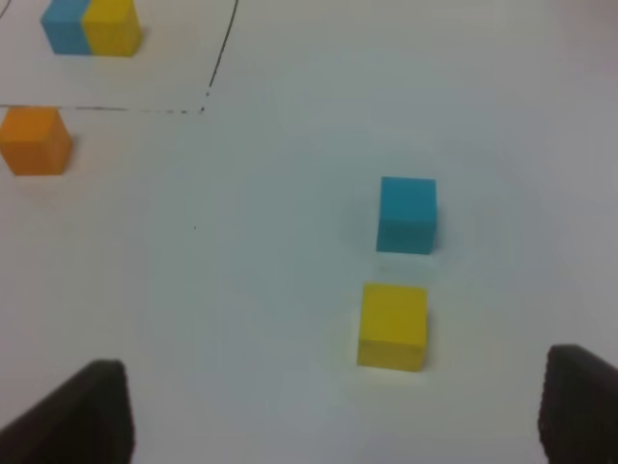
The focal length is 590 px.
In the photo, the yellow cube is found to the right of the gripper.
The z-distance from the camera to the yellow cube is 35.3 cm.
